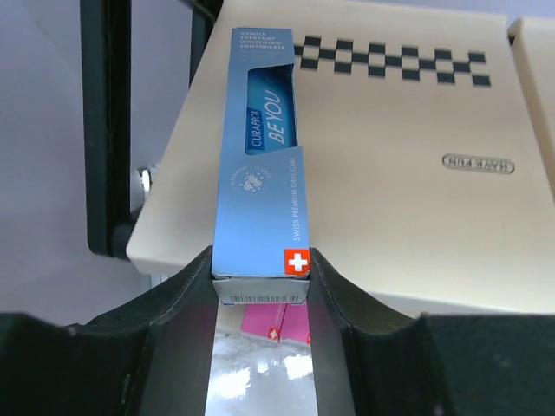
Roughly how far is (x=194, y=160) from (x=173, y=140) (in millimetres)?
21

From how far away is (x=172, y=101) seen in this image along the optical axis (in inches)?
16.65

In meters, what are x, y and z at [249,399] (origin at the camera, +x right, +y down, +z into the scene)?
(-0.032, 0.193, 0.348)

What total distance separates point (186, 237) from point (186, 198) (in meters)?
0.023

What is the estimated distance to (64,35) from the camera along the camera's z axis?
30.8cm

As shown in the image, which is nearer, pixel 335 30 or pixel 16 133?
pixel 335 30

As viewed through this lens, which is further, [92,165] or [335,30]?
[335,30]

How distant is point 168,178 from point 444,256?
15.6cm

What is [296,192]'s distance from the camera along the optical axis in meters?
0.141

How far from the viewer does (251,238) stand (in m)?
0.129

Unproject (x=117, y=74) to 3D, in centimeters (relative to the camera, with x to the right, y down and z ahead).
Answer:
(-8.2, -6.9, 16.9)

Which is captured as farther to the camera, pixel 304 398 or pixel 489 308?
pixel 304 398

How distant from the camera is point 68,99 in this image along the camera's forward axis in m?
0.335

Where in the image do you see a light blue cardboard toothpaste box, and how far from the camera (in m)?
(261, 208), 0.136 m

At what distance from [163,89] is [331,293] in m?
0.387

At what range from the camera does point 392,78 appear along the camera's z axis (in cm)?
24.2

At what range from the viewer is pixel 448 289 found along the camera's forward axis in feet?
0.544

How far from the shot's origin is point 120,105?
0.176 m
